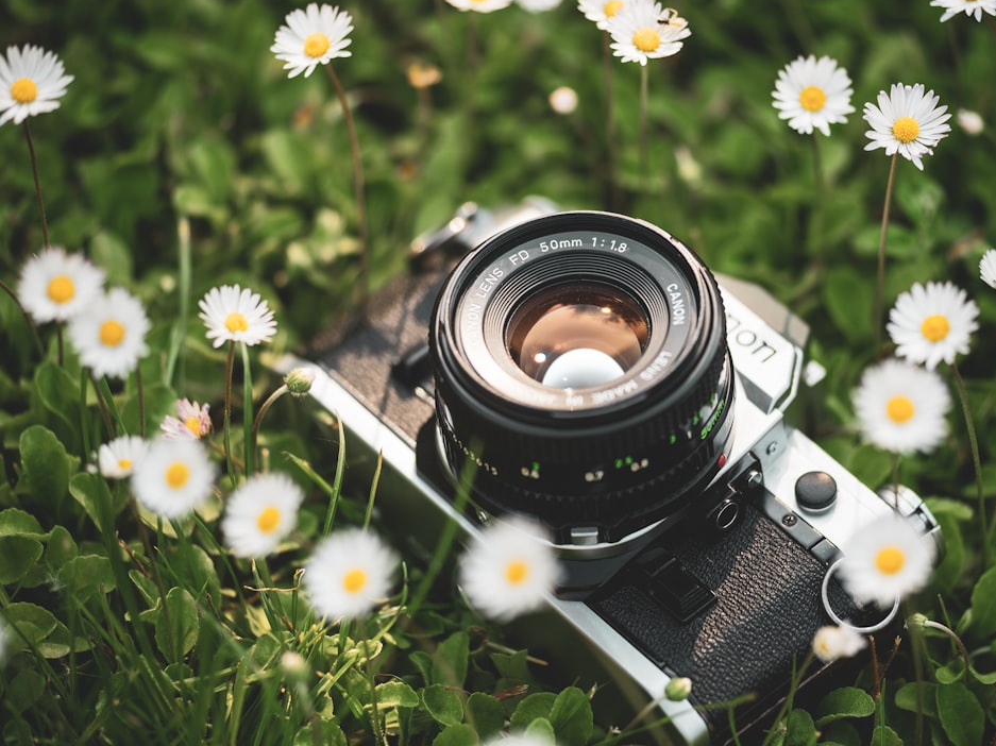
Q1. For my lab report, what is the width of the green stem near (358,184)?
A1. I'd estimate 0.2 centimetres.

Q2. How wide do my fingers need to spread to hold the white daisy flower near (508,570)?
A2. About 2.0 centimetres across.

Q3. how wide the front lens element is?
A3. It measures about 3.0 centimetres.

